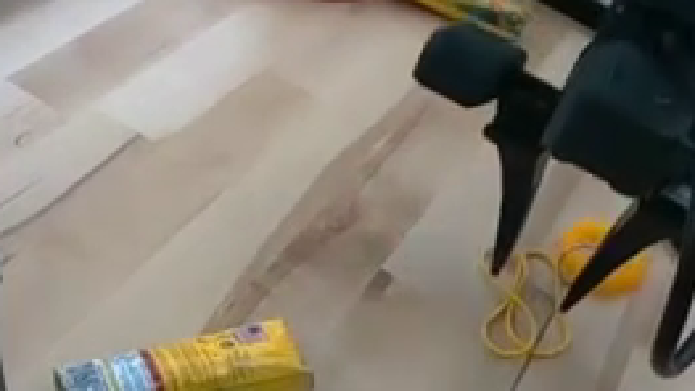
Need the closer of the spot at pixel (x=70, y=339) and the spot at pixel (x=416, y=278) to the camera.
spot at pixel (x=70, y=339)
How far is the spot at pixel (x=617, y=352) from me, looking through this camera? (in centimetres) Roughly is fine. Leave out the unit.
42
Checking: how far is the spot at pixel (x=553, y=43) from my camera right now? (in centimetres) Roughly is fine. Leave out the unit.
63
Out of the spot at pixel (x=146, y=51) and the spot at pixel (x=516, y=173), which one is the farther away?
spot at pixel (x=146, y=51)
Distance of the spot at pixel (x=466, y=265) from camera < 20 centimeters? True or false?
False
